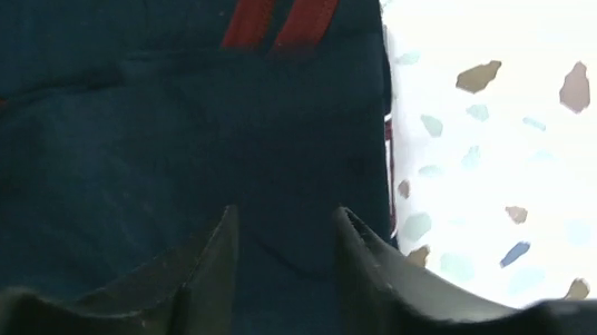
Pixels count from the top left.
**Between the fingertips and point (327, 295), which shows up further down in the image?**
point (327, 295)

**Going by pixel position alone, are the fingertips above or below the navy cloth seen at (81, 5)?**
below

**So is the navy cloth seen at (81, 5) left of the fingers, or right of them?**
left

